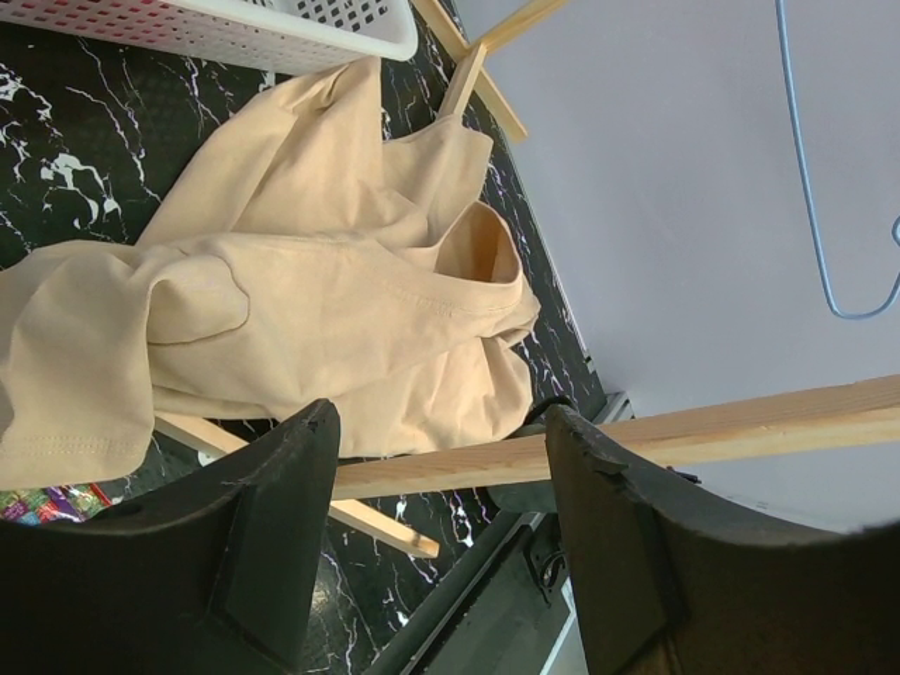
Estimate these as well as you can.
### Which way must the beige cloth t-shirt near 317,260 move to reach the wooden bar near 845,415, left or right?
right

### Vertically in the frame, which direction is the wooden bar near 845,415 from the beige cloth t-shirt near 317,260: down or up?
down

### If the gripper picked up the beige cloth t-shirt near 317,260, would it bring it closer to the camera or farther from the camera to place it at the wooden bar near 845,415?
closer

